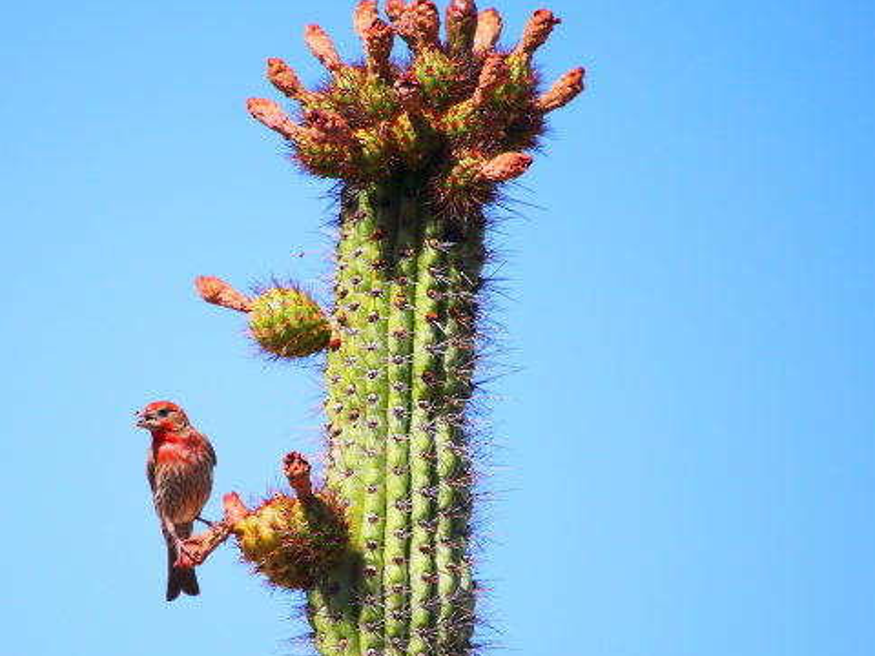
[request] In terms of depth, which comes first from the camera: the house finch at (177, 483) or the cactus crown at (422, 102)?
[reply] The cactus crown is closer to the camera.
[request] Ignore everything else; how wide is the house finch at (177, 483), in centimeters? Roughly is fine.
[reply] It's about 5 centimeters across.
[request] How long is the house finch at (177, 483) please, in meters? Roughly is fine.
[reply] Looks like 0.15 meters.
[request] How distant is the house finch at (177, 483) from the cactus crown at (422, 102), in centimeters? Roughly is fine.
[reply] Around 56 centimeters, point to point.
